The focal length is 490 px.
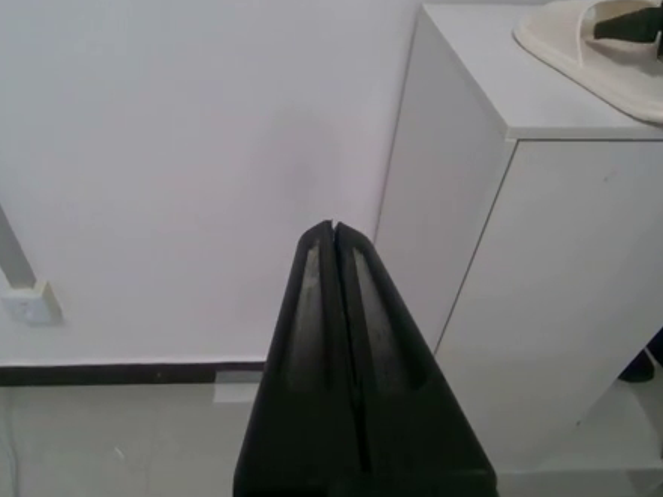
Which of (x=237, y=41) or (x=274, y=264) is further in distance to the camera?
(x=274, y=264)

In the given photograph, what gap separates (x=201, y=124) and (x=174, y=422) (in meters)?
0.640

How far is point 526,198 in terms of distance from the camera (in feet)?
1.305

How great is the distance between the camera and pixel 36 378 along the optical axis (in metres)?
0.984

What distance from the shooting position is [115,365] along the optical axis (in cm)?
97.9

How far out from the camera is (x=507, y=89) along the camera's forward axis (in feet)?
1.322

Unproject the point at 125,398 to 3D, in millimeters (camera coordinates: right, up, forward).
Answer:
(-436, -317, 1006)

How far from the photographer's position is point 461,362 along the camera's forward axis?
1.815 ft

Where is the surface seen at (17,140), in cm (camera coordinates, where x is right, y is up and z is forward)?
(-41.8, 14.4, 62.7)

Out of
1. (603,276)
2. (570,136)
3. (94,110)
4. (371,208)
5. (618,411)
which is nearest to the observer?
(570,136)

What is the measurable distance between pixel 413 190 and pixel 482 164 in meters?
0.196

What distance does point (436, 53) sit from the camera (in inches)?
20.16

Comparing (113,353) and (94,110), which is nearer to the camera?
(94,110)

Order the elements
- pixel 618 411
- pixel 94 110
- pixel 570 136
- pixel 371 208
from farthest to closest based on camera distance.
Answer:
pixel 618 411
pixel 371 208
pixel 94 110
pixel 570 136

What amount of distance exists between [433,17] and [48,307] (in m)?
0.746

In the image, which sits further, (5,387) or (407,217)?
(5,387)

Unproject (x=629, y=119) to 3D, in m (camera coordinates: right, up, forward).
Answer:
(0.212, 0.092, 0.371)

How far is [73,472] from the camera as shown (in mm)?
900

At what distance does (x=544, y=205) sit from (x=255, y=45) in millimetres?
377

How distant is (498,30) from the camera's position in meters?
0.503

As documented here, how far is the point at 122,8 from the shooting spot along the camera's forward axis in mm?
538

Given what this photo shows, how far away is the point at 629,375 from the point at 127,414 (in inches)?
35.39

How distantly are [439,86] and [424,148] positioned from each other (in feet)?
0.239
